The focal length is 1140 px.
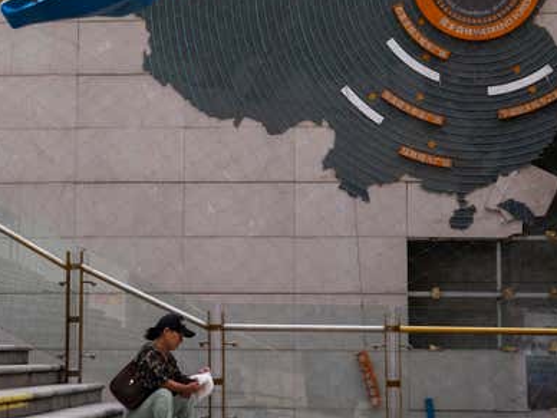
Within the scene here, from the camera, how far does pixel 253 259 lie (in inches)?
458

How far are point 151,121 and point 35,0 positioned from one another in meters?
8.40

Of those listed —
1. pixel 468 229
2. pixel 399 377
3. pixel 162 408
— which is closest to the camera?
pixel 162 408

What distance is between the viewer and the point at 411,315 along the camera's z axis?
11.9 m

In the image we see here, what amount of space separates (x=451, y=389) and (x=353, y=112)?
3.63 meters

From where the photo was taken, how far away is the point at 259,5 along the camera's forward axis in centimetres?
1182

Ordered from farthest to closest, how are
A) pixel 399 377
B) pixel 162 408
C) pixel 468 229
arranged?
pixel 468 229
pixel 399 377
pixel 162 408

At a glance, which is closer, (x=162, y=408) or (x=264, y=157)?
(x=162, y=408)

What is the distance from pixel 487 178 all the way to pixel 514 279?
4.51ft

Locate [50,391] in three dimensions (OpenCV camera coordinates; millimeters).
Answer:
(-1543, 1237, 7704)

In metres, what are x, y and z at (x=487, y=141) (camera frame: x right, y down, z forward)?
(2.11, -0.68, 11.64)

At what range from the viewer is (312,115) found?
1171cm

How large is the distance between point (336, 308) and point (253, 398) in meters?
1.61

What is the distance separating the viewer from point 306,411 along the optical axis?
9.25 m

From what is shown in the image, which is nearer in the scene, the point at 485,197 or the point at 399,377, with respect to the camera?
the point at 399,377

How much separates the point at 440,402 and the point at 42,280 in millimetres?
3326

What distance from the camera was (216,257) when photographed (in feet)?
38.2

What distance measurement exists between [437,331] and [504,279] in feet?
10.7

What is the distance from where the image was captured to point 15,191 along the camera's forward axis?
11.8 metres

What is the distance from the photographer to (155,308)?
9263 millimetres

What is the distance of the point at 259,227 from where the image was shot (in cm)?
1168

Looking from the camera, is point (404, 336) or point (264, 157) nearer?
point (404, 336)

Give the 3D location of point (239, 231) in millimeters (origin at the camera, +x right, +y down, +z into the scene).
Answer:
(-405, 235, 11685)
